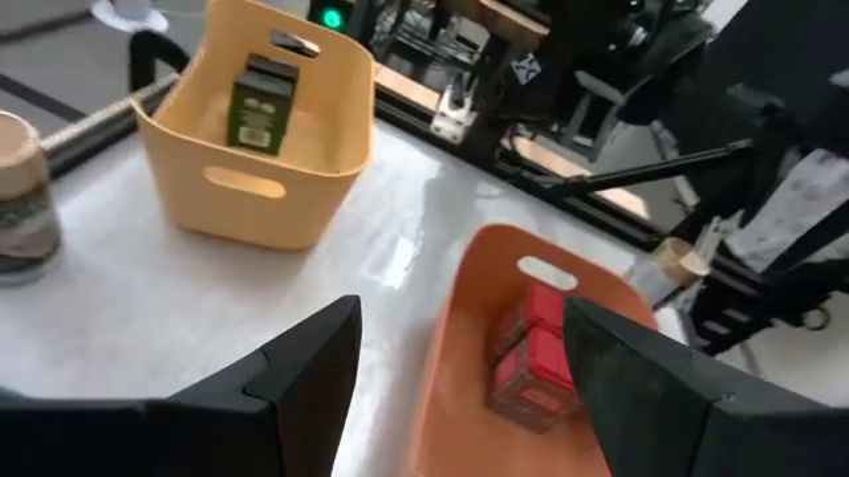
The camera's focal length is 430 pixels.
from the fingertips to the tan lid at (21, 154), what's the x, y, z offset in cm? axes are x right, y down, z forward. (-25.4, -7.2, 14.7)
